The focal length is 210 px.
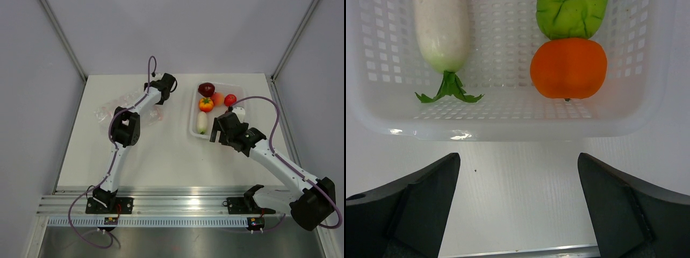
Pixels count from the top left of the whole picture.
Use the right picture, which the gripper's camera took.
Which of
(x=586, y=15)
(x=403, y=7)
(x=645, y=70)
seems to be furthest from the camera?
(x=403, y=7)

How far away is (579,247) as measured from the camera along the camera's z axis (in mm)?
292

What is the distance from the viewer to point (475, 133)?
0.578ft

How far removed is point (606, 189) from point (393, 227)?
9.2 centimetres

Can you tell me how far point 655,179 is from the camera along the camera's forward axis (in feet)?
0.88

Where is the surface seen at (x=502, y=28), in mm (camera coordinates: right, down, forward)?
(-22, -126, 256)

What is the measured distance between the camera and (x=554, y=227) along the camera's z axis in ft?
0.96

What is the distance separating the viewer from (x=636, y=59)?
17.3cm

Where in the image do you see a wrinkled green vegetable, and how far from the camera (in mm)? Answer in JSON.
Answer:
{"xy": [572, 16], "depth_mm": 188}

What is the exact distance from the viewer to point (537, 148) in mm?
277

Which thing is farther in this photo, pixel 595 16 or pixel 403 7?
pixel 403 7

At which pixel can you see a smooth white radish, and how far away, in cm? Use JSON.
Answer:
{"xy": [441, 32], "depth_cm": 21.1}

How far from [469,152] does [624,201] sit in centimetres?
23.0

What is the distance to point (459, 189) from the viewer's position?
29.5 cm

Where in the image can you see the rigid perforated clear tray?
[507, 120]

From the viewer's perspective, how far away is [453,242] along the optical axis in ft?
1.01

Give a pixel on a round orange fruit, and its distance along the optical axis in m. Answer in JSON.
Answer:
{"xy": [568, 67], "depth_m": 0.192}

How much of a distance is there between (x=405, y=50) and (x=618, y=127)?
0.23 m

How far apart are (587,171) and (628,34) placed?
13.5 cm

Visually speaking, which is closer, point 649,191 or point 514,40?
point 649,191

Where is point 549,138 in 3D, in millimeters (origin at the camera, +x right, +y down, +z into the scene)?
(24, 6, 172)
